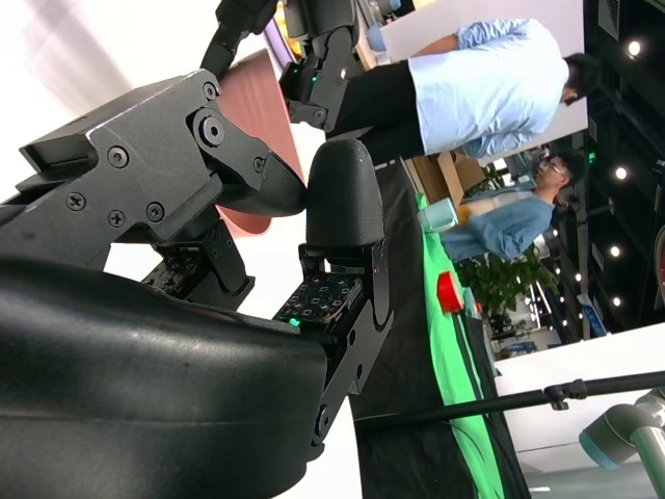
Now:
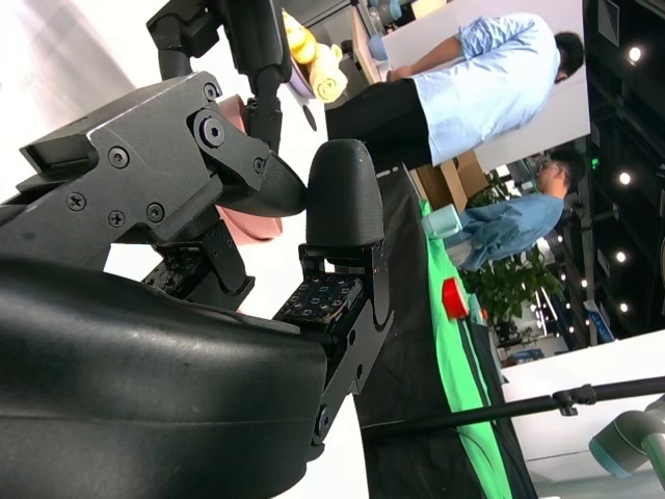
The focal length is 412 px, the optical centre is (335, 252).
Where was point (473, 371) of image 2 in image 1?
[466, 365]
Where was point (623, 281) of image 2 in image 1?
[617, 275]
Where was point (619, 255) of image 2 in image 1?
[614, 249]
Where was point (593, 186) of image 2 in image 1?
[589, 181]
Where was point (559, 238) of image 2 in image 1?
[554, 232]
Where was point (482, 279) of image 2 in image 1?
[477, 272]
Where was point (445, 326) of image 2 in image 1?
[439, 321]
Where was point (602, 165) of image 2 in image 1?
[598, 160]
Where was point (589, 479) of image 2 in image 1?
[578, 471]
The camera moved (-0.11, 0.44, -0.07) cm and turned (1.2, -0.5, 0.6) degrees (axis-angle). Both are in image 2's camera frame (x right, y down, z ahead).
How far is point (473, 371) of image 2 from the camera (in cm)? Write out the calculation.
Same point in image 1: (466, 365)
Lens distortion: small
Corrected for the turn = (466, 365) rotated by (-1.2, 0.5, -0.6) degrees = (472, 373)
Shift in y = 373 − 371 = 2 px, too small to triangulate
Depth by eye ≈ 109.7 cm
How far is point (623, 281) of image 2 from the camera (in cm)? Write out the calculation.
Same point in image 1: (617, 275)
Lens distortion: small
Corrected for the turn = (617, 275) rotated by (-1.2, 0.5, -0.6) degrees = (623, 281)
Shift in x = 623 − 623 = 0 px, too small to triangulate
Depth by eye ≈ 472.2 cm
